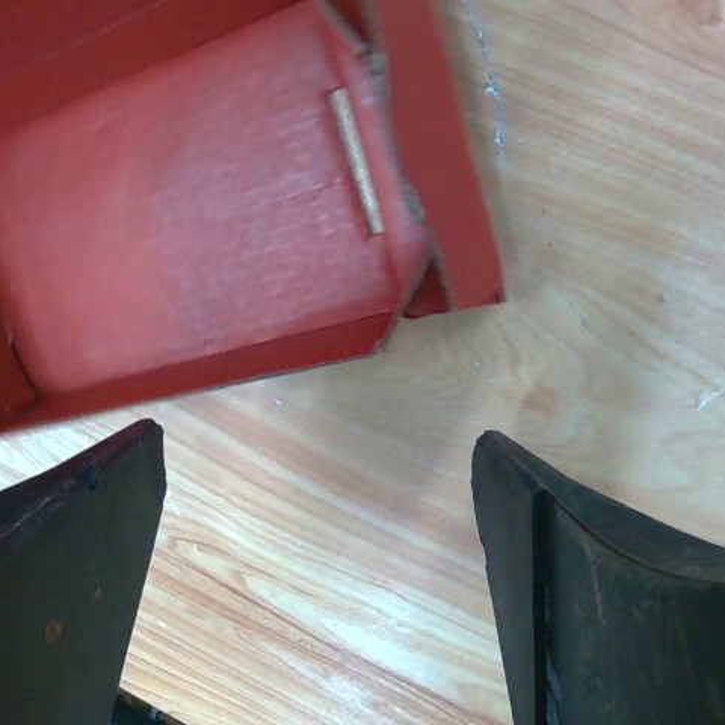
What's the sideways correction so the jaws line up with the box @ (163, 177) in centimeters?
left 4.1
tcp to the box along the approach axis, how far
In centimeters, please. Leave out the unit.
6.3
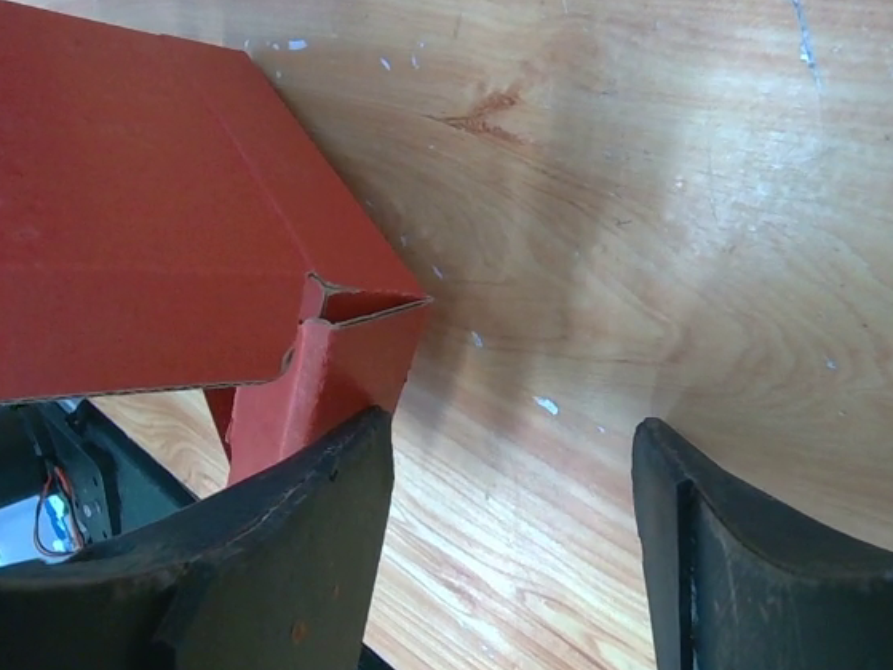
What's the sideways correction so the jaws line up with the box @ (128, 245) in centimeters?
left 6.7
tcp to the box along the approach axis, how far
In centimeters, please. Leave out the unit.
0.9
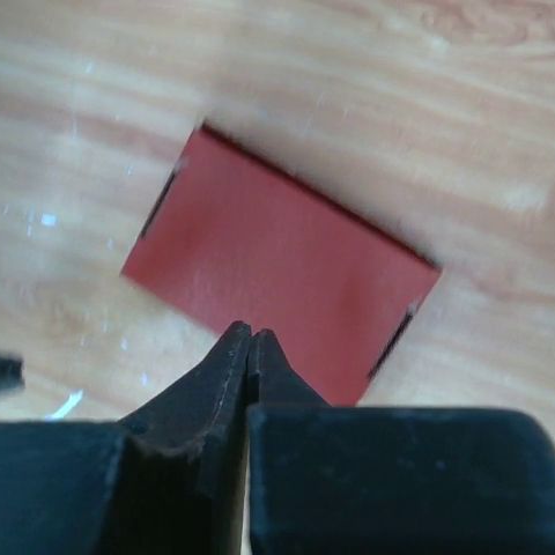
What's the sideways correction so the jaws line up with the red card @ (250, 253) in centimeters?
left 0.4
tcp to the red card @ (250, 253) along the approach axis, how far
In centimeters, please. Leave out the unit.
7.6
